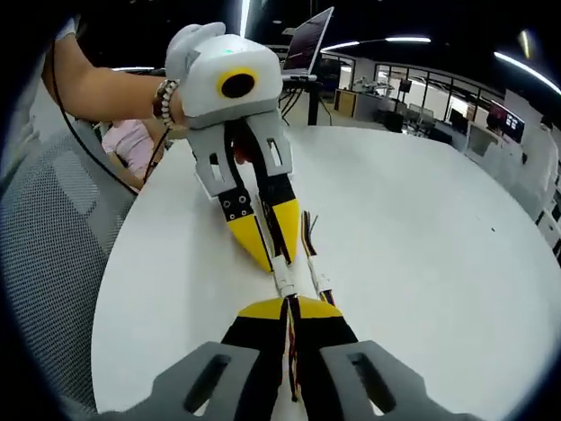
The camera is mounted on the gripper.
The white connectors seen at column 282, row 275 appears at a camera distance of 13.9 cm.
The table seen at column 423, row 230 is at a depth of 19.2 cm.
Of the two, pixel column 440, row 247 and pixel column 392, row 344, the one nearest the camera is pixel column 392, row 344.
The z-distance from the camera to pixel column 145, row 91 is 15.4 cm.
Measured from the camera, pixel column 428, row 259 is 15.7 cm away.
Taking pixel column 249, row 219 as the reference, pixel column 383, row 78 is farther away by 389.6 cm.
